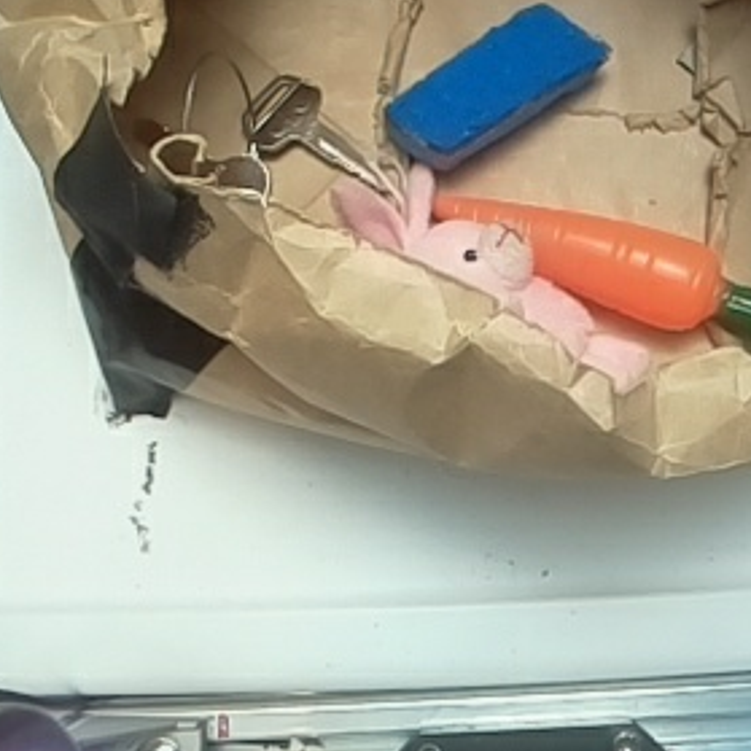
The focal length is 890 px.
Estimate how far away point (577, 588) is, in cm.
28.0
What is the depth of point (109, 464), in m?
0.29
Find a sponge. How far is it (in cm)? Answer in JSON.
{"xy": [496, 84], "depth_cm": 28.1}
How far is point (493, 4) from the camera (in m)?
0.30
